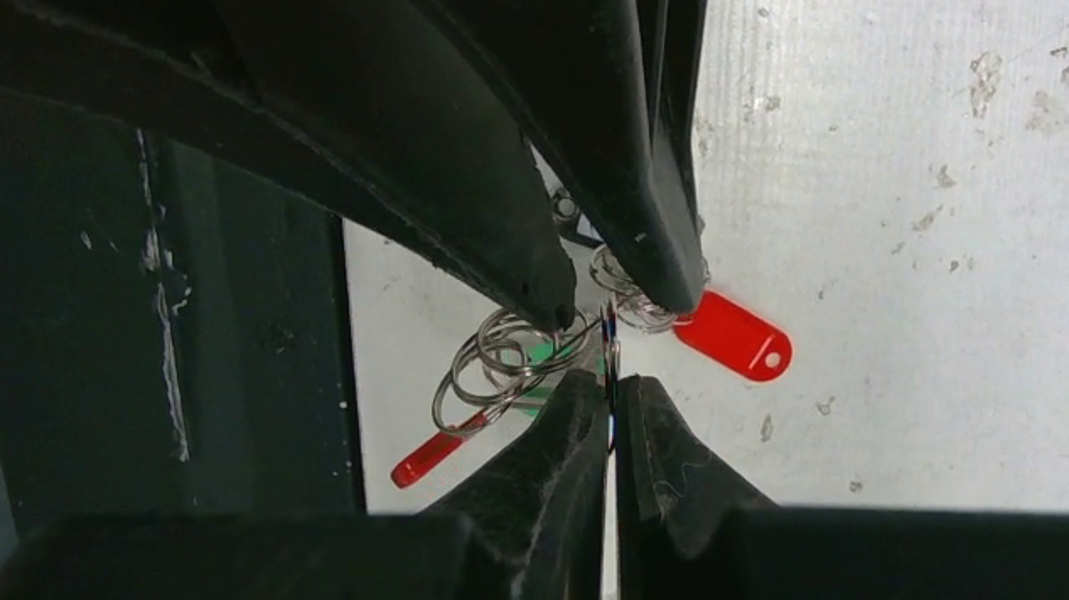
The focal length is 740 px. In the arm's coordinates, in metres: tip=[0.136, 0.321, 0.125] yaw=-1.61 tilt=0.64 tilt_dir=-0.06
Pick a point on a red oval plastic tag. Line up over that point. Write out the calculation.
Red oval plastic tag: pixel (722, 331)
Spot straight below the gripper: (610, 264)
Gap right in the picture ≈ 0.042 m
Gap up in the picture ≈ -0.024 m
Picture right, in the arm's axes = (cos(yaw), sin(yaw)) = (cos(-1.61), sin(-1.61)) = (-0.039, -0.999)
Picture up, in the arm's axes = (-sin(yaw), cos(yaw)) = (0.999, -0.039)
Move = gap right × picture right + gap up × picture up = 0.042 × (-0.039, -0.999) + (-0.024) × (0.999, -0.039) = (-0.026, -0.041) m
Goal = tip + move = (0.136, 0.321) + (-0.026, -0.041) = (0.110, 0.280) m
Distance to move = √((-0.026)² + (-0.041)²) = 0.049 m
Lined up before moving (within 0.02 m)? 0.049 ≥ 0.02, so no
